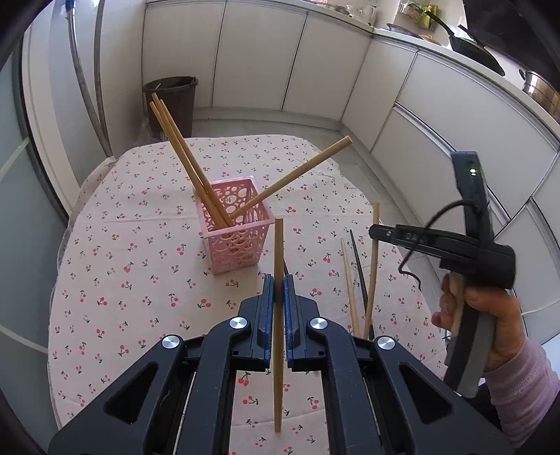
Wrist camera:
Quick one: point (131,371) nearer the lens than point (135,236)?
1: No 2: Yes

2

In three-dimensional space, how far apart are point (310,411) and point (131,371)?
1: 0.24 m 2: 0.13 m

1

What depth would a depth sensor at the camera report for point (310,411)?
1: 0.19 m 2: 0.37 m 3: 0.09 m

1

Work out how far point (294,263) is from the camera's viewpoint.
1: 0.32 m 2: 0.50 m

1

Is point (374,145) farther from the camera than point (400,112)?
1: Yes 2: No

1

depth from camera for point (236,126)
1: 1.08 m 2: 1.84 m 3: 3.13 m

1

